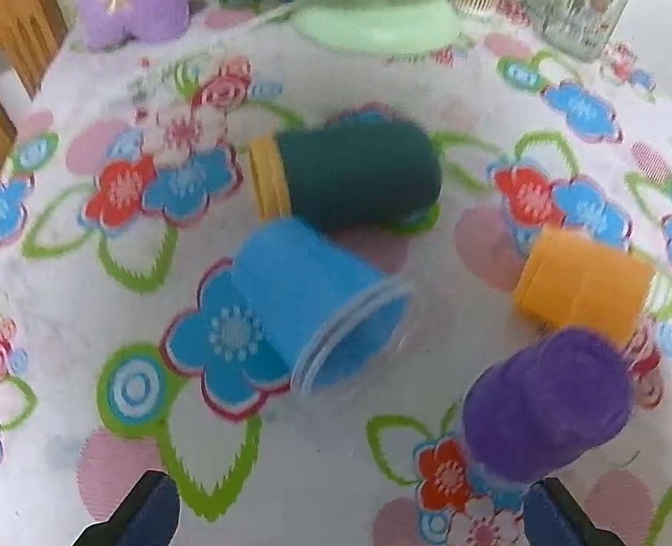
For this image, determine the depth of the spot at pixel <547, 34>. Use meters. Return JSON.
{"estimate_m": 0.442}
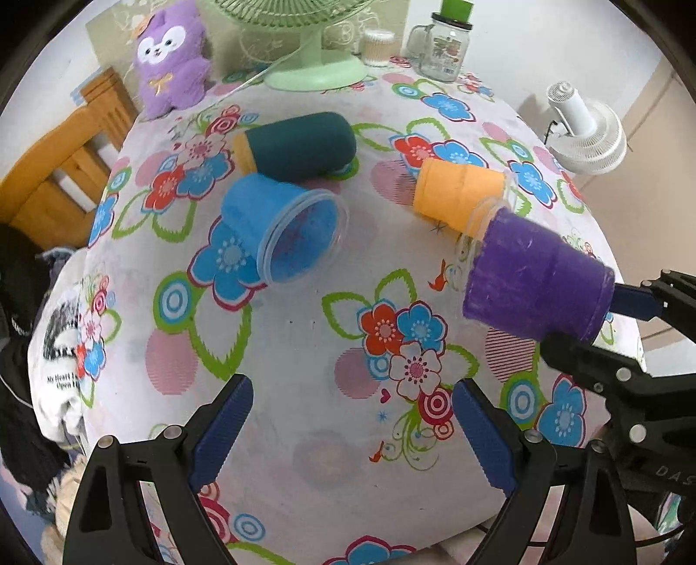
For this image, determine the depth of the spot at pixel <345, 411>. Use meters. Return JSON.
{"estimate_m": 0.184}
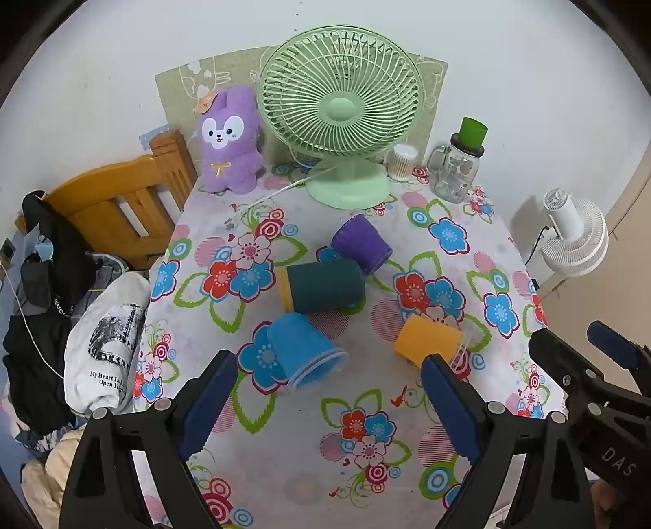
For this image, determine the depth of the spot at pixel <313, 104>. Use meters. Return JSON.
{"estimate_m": 0.251}
